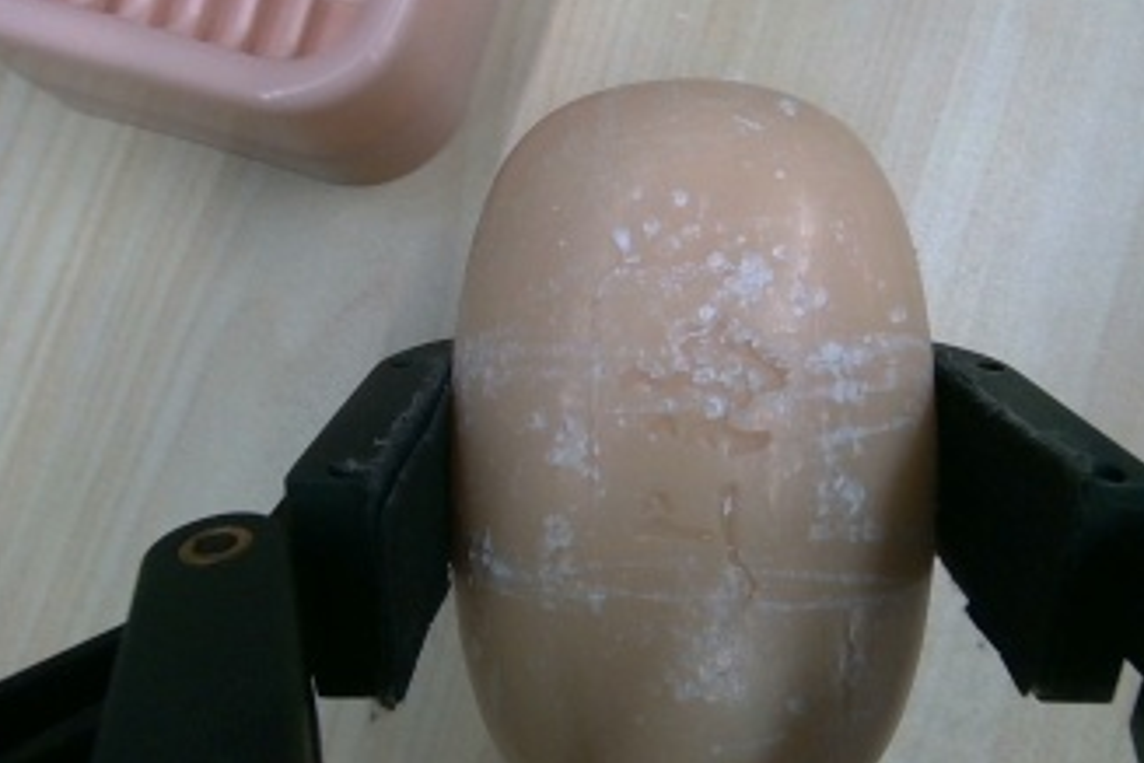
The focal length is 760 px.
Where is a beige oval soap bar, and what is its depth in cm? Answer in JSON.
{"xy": [694, 355], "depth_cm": 7.2}
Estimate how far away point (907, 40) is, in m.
0.14
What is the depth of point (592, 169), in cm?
7.8
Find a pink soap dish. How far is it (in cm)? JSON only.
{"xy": [278, 40], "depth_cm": 11.8}
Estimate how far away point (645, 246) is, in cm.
7.4
